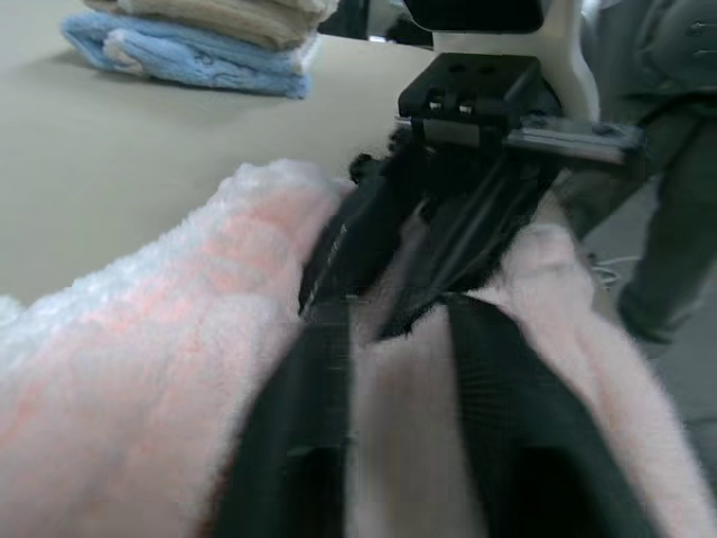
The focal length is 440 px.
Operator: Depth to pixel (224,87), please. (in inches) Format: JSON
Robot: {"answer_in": 12.4}
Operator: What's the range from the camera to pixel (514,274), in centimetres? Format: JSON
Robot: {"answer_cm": 10.9}
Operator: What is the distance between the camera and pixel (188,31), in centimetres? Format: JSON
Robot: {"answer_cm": 29.1}
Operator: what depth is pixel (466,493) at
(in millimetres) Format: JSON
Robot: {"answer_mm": 69}
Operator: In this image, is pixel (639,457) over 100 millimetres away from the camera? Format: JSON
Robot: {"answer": false}
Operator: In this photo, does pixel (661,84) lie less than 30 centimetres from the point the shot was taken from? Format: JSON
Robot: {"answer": true}
